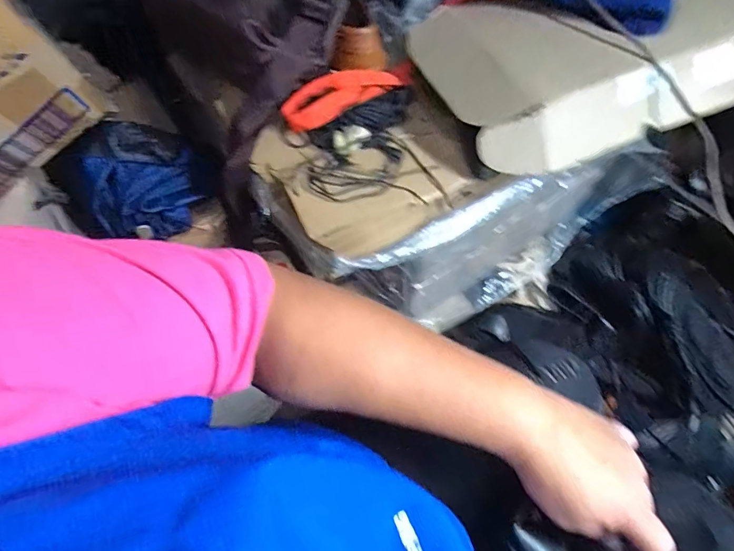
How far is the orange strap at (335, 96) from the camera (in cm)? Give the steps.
Opposite edges: (287, 125), (392, 73)
Actual size: about 13.8 cm
Size in pixels = sqrt((392 - 287)^2 + (125 - 73)^2) = 117 px
Focal length: about 420 px
Distance = focal length * actual size / size in pixels = 420 * 13.8 / 117 = 49.5 cm
